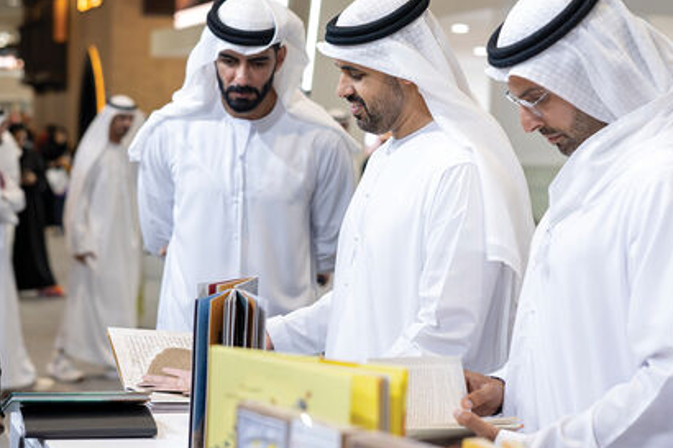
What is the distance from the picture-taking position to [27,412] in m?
2.74

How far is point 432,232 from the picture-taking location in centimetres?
290

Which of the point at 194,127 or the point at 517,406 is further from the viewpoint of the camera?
the point at 194,127

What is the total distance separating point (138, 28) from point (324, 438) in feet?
53.7

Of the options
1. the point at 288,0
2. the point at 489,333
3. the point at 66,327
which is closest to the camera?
the point at 489,333

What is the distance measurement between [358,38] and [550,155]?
140 inches

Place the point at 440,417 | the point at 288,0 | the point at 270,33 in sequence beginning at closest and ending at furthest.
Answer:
1. the point at 440,417
2. the point at 270,33
3. the point at 288,0

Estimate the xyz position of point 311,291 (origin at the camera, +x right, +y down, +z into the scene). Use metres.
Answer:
(-0.09, 0.23, 4.23)

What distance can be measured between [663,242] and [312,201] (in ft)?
7.19

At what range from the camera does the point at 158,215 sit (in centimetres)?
446

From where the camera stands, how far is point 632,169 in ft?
7.27

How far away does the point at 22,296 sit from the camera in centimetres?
1313

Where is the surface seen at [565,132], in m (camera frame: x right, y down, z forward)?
(0.44, -0.18, 2.41)

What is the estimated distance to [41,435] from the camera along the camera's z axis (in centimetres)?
256

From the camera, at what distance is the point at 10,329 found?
25.0 ft

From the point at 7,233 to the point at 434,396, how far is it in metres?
6.00

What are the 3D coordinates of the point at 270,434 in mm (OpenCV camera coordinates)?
(-78, 248, 1472)

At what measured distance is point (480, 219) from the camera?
287 centimetres

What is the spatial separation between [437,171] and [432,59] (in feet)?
1.06

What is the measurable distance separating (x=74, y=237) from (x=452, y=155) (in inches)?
210

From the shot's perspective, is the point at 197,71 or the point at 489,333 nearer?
the point at 489,333

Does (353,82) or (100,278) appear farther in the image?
(100,278)

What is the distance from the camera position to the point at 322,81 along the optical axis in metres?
6.84
